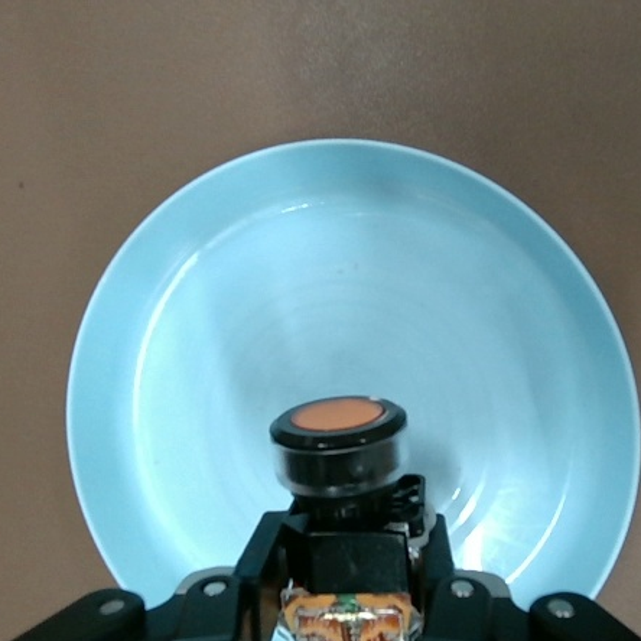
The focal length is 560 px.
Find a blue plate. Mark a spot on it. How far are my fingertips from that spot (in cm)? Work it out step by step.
Where the fingertips would meet: pixel (352, 564), depth ≈ 16.4 cm
Blue plate: pixel (322, 267), depth ≈ 18.7 cm
Forward = object depth − fingertip depth = 18.7 − 16.4 = 2.3 cm
Right of the fingertips ≈ -1.1 cm
Down from the fingertips ≈ -9.1 cm
Straight-line distance = √(forward² + right² + down²) = √(2.3² + (-1.1)² + (-9.1)²) = 9.5 cm
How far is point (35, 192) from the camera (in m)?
0.21
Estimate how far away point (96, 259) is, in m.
0.21
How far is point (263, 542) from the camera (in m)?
0.14
